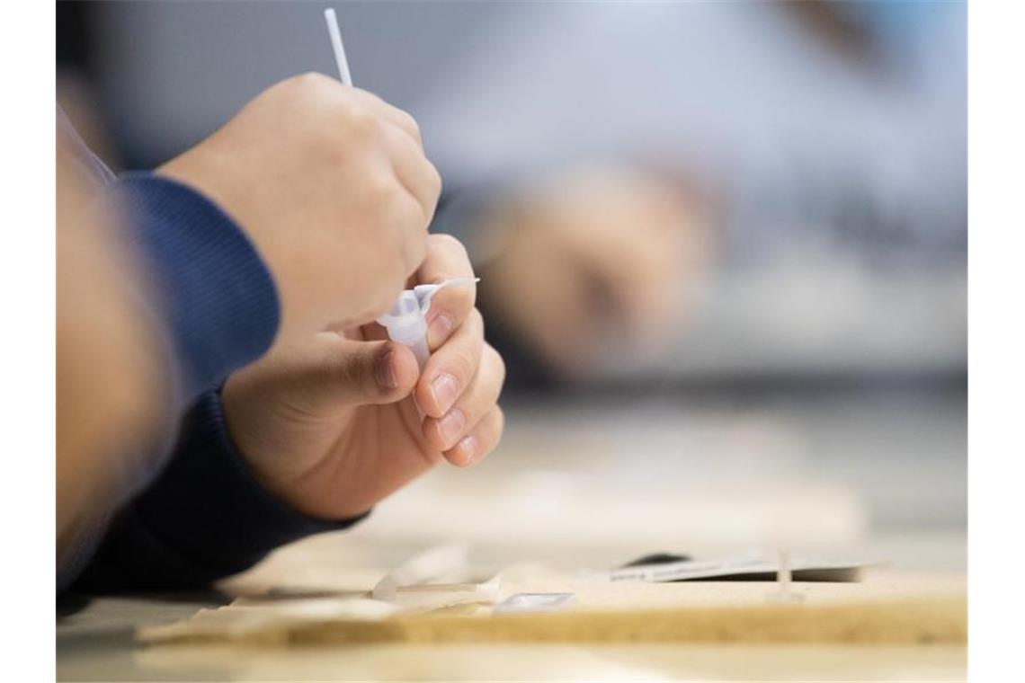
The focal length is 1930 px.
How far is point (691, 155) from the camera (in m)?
0.888
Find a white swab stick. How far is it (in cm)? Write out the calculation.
Pixel: (337, 46)
Edges: (328, 7), (348, 85)
Span in the image = sqrt((348 - 328)^2 + (85 - 7)^2) = 81 px
Real span: about 3.3 cm
Depth = focal length * real span / span in the image = 1930 * 3.3 / 81 = 78.6 cm
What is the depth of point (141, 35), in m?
0.889
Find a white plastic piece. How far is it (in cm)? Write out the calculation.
Pixel: (416, 315)
Edges: (396, 341), (455, 278)
Span in the image = sqrt((455 - 396)^2 + (341 - 278)^2) = 86 px
Real span: about 3.5 cm
Depth = focal length * real span / span in the image = 1930 * 3.5 / 86 = 78.5 cm
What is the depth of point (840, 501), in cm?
88.3
